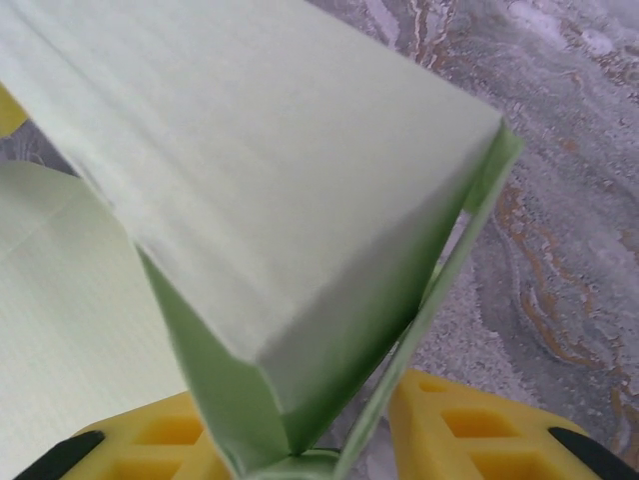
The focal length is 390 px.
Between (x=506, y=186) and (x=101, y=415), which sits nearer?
(x=101, y=415)

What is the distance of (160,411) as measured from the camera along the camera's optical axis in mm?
72

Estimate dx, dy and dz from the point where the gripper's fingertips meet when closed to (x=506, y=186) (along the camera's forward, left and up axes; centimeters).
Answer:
(8.3, -8.3, 6.0)

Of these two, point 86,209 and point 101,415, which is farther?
point 86,209

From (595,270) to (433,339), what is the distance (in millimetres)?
74

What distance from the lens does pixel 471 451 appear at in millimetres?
58

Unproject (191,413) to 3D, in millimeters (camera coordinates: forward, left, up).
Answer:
(71, 24, -32)

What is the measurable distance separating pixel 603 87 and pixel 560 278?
4.04 inches

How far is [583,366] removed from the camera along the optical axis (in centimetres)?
14.8

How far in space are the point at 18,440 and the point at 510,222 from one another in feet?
0.73

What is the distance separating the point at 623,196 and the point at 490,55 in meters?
0.10

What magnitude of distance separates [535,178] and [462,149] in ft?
0.45

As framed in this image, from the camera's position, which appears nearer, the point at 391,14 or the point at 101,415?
the point at 101,415

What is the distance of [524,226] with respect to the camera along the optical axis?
0.17 m

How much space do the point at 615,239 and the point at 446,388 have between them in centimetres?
13.4

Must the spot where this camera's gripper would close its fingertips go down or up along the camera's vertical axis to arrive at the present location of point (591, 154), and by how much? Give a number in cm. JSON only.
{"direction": "up", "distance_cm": 7.5}

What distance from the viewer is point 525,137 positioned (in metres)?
0.18

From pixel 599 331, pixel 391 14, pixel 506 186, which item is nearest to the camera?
pixel 599 331

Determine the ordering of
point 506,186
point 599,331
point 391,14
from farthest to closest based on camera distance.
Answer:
point 391,14
point 506,186
point 599,331

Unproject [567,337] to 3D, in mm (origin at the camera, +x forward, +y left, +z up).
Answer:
(152, -97, -38)

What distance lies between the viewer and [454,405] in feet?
0.23

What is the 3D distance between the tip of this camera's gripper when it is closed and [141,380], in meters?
0.10

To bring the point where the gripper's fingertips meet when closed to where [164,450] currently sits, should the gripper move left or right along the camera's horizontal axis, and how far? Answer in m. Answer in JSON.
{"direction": "left", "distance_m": 0.025}

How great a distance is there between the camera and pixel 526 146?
0.18 meters

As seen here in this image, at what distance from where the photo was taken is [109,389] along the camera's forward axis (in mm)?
158

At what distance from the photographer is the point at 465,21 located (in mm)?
211

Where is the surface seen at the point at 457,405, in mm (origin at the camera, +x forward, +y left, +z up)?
(72, -25, -30)
